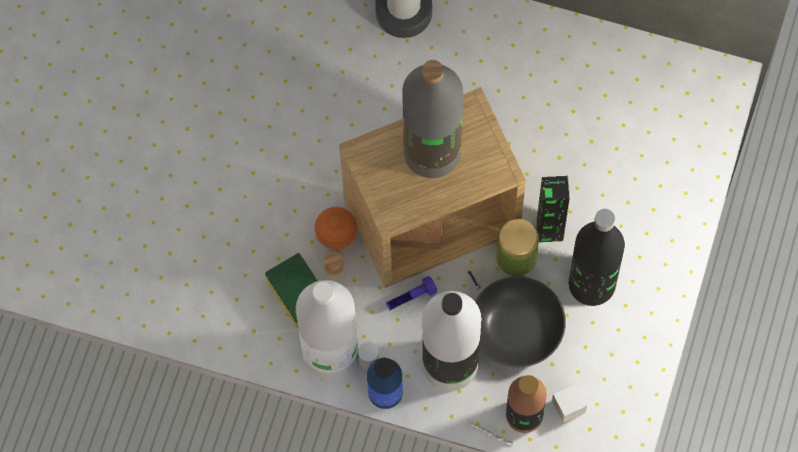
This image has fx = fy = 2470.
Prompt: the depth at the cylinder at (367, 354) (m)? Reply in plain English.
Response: I'd say 3.87 m.

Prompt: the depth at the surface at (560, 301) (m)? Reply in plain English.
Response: I'd say 3.90 m.

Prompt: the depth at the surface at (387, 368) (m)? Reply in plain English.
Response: I'd say 3.76 m.

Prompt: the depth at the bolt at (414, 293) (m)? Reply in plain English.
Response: I'd say 3.92 m.

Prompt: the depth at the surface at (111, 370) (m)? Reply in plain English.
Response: I'd say 4.55 m.

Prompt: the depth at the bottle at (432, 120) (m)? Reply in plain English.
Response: I'd say 3.54 m.

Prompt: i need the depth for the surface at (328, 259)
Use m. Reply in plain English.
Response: About 3.93 m.

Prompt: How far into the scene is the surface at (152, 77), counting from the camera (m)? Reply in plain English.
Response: It's about 4.08 m away.

